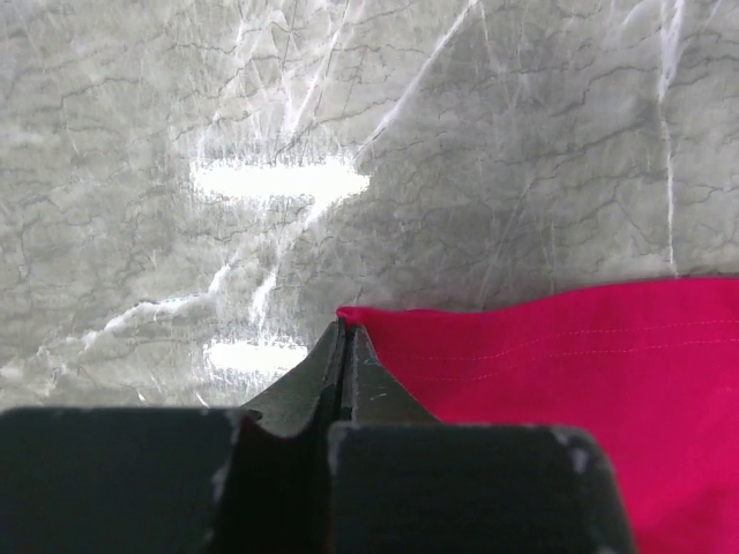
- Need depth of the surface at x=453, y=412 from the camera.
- 15.7 cm
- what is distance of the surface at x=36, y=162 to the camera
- 14.6 cm
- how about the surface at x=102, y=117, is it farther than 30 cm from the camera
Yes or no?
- no
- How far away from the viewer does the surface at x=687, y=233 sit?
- 14.0 cm
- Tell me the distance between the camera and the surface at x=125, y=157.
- 14.4 cm
